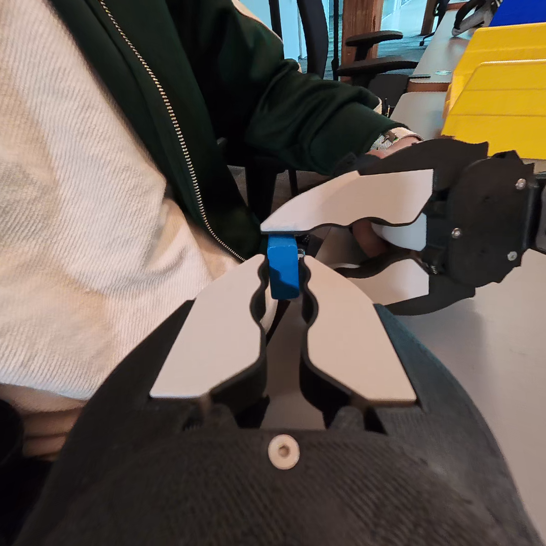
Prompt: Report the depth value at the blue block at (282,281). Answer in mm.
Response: about 129 millimetres

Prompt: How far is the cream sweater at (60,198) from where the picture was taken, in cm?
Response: about 17.4 centimetres

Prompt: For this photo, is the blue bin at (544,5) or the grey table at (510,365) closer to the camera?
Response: the grey table

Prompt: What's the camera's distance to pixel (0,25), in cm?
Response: about 14.8 centimetres

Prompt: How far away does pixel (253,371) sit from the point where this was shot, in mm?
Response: about 71 millimetres

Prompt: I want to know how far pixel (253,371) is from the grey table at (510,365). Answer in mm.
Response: about 186 millimetres

